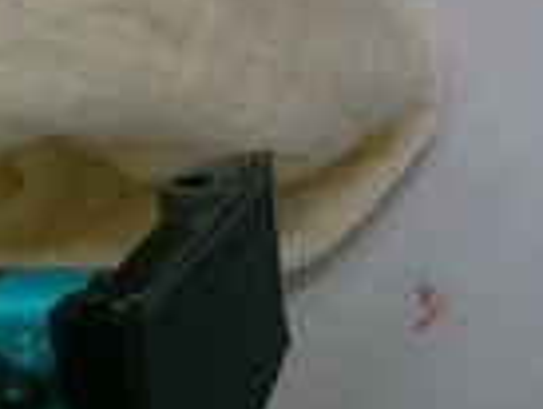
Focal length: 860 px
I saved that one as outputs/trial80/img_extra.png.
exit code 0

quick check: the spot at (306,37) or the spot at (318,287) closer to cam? The spot at (306,37)
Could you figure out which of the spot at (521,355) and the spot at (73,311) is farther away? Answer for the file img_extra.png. The spot at (521,355)
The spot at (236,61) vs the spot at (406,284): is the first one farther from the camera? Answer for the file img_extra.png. No
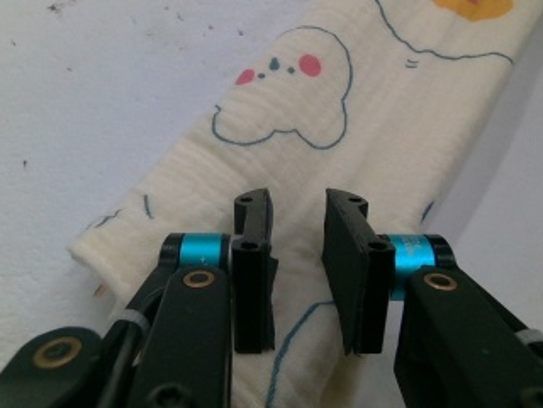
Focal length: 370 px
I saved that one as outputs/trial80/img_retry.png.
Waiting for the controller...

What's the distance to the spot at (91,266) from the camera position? 8.6 centimetres
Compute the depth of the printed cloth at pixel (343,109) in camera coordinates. 13.0 centimetres
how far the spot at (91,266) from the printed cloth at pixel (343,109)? 9.4 centimetres
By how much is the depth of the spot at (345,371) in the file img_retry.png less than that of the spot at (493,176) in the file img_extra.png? 9.5 centimetres
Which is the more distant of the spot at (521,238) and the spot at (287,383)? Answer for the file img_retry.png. The spot at (521,238)
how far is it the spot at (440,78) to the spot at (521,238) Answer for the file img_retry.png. 6.5 centimetres
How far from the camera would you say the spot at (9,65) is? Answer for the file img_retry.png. 15.1 centimetres
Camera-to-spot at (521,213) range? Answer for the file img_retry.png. 13.2 centimetres
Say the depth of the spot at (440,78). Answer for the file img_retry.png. 14.3 centimetres
